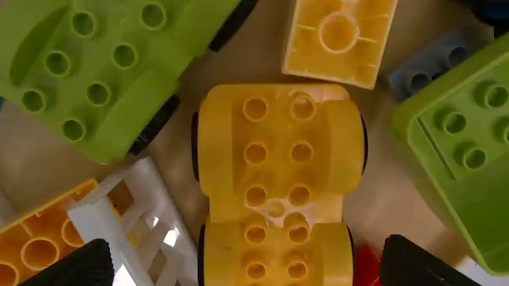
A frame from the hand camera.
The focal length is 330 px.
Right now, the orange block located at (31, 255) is 0.090 m from the gripper tips.
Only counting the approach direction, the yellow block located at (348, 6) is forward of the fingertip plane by 0.050 m.
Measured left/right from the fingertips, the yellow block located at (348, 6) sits 0.035 m right.
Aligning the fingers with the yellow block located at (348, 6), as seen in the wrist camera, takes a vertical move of 0.063 m up.
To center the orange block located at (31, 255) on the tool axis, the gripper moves 0.083 m left and 0.024 m down.
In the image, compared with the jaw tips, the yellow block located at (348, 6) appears higher.
